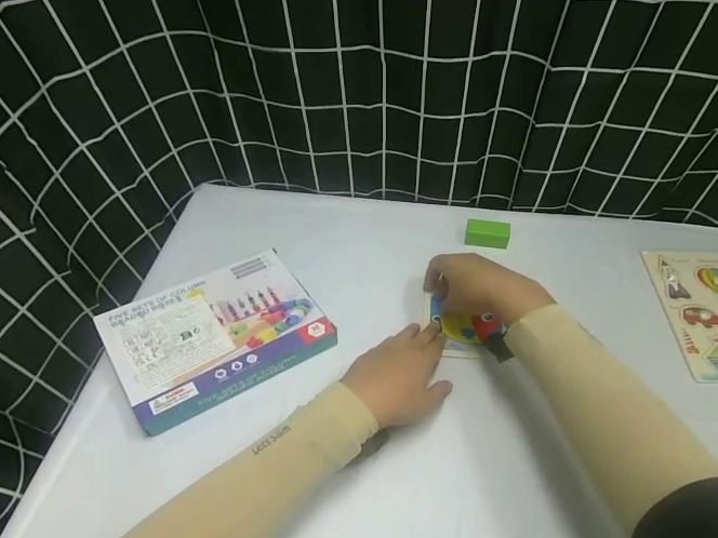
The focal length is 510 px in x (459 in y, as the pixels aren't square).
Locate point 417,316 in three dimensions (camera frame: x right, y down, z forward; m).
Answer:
(0.074, 0.066, 0.642)

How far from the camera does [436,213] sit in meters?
0.75

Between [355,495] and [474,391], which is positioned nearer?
[355,495]

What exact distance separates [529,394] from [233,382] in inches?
12.69

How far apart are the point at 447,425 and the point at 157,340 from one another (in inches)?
13.12

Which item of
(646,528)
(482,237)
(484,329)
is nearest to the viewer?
(646,528)

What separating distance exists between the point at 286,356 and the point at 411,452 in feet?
0.58

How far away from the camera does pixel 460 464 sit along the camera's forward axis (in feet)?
1.71

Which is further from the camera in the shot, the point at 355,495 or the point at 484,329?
the point at 484,329

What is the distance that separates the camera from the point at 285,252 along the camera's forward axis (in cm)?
71.4

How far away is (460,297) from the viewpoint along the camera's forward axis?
552 mm

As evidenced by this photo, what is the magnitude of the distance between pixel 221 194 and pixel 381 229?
0.837 feet

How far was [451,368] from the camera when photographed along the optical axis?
1.939 feet

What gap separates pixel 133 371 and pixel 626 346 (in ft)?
1.86

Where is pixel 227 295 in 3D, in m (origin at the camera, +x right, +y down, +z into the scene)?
(-0.154, 0.035, 0.630)

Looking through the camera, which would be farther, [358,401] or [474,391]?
[474,391]

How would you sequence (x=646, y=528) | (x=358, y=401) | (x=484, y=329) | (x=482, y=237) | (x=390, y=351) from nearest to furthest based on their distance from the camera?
(x=646, y=528) < (x=358, y=401) < (x=390, y=351) < (x=484, y=329) < (x=482, y=237)

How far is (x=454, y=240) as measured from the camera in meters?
0.72

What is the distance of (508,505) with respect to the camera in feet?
1.63

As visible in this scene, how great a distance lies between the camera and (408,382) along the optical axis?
20.00 inches

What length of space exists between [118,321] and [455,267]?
38.5cm

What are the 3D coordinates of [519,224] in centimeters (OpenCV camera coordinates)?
(24.3, -7.5, 75.9)

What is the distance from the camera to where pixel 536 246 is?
2.372ft
